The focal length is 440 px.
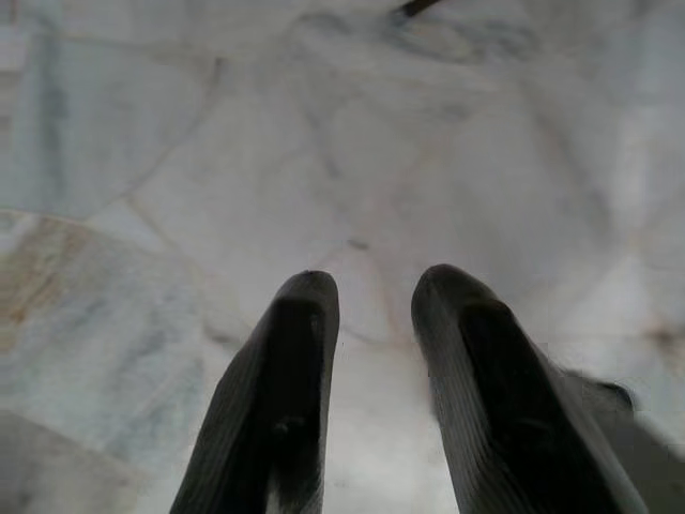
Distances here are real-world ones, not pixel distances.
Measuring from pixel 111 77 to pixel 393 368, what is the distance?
0.75m

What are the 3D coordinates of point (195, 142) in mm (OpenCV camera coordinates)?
(-275, -207, 799)

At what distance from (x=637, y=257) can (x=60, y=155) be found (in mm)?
1013

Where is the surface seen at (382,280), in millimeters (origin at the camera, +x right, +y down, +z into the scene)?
(56, 36, 668)

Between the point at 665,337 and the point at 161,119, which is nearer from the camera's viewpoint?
the point at 665,337

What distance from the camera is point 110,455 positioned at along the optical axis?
69.1cm

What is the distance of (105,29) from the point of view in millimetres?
842

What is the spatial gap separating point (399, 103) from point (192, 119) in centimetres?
38.2

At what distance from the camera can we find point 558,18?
2.673ft

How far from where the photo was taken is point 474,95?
30.55 inches

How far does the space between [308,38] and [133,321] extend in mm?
587

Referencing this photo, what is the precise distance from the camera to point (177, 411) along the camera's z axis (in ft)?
2.23

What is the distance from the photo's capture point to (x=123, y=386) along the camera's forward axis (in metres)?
0.70

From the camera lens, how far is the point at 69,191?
2.643ft

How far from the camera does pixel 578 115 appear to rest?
2.588ft

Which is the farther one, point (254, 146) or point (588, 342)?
point (254, 146)

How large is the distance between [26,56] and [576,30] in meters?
1.05

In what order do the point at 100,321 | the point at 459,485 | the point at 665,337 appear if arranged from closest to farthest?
the point at 459,485, the point at 665,337, the point at 100,321

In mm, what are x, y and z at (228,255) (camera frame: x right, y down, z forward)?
(-189, -1, 708)

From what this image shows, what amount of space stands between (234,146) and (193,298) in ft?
0.92

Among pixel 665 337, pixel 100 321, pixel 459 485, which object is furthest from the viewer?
pixel 100 321

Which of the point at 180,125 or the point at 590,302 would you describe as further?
the point at 180,125

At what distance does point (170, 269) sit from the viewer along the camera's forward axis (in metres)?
0.72
